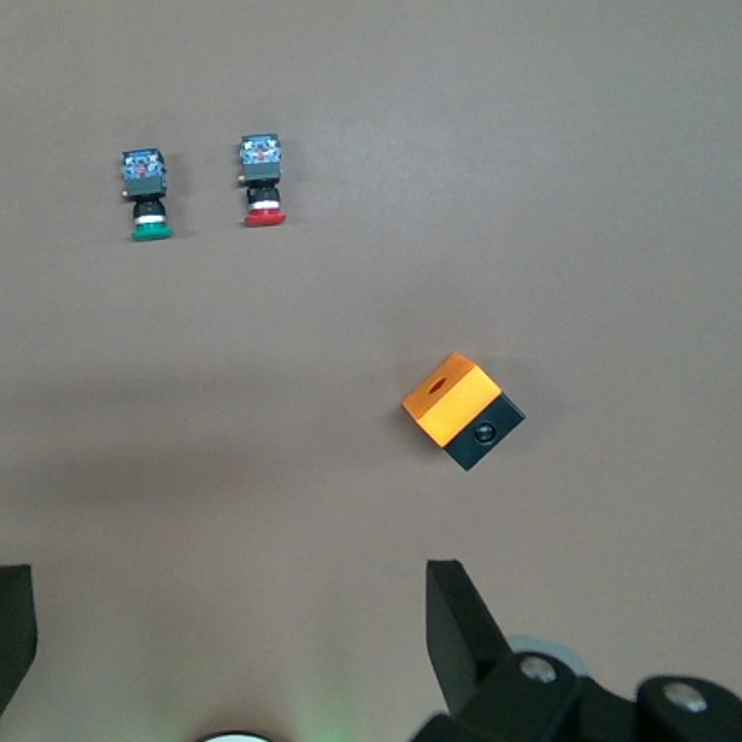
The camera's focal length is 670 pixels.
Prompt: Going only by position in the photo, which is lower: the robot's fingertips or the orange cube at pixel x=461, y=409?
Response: The robot's fingertips

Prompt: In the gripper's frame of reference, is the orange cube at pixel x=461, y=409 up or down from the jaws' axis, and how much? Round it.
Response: 6 cm down

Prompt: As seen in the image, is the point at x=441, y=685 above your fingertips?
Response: No

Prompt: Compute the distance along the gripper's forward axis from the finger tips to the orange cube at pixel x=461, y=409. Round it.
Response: Approximately 41 cm

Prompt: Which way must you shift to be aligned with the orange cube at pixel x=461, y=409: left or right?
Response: Right

